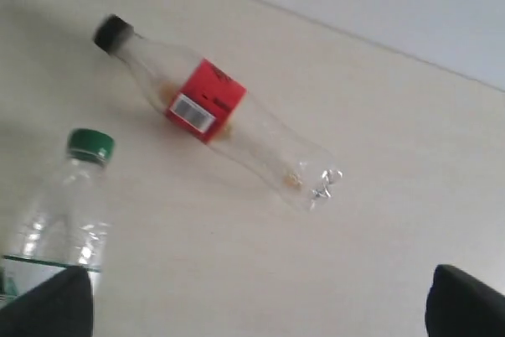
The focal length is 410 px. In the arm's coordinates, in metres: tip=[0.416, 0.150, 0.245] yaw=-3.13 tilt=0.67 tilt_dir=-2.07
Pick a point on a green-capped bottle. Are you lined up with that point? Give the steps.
Green-capped bottle: pixel (54, 227)
Spot straight below the gripper: (150, 279)
Error right in the picture: about -0.076 m
Error up in the picture: about 0.039 m
Picture right, in the arm's axes = (cos(yaw), sin(yaw)) = (cos(-3.13), sin(-3.13)) = (-1.000, -0.012)
Picture up, in the arm's axes = (-sin(yaw), cos(yaw)) = (0.012, -1.000)
Move = error right * picture right + error up * picture up = -0.076 * (-1.000, -0.012) + 0.039 * (0.012, -1.000) = (0.076, -0.038) m
New position = tip + move = (0.416, 0.150) + (0.076, -0.038) = (0.492, 0.112) m
Length of the move = sqrt(0.076^2 + (-0.038)^2) = 0.085 m
Lined up (within 0.02 m)? 0.085 >= 0.02, so no
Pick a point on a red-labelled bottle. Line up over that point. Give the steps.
Red-labelled bottle: pixel (213, 117)
Spot straight below the gripper: (150, 279)
Error right in the picture: about 0.035 m
Error up in the picture: about 0.133 m
Picture right, in the arm's axes = (cos(yaw), sin(yaw)) = (cos(-3.13), sin(-3.13)) = (-1.000, -0.012)
Picture up, in the arm's axes = (-sin(yaw), cos(yaw)) = (0.012, -1.000)
Move = error right * picture right + error up * picture up = 0.035 * (-1.000, -0.012) + 0.133 * (0.012, -1.000) = (-0.033, -0.133) m
New position = tip + move = (0.416, 0.150) + (-0.033, -0.133) = (0.383, 0.017) m
Length of the move = sqrt((-0.033)^2 + (-0.133)^2) = 0.137 m
Lined up before moving (within 0.02 m)? 0.137 >= 0.02, so no
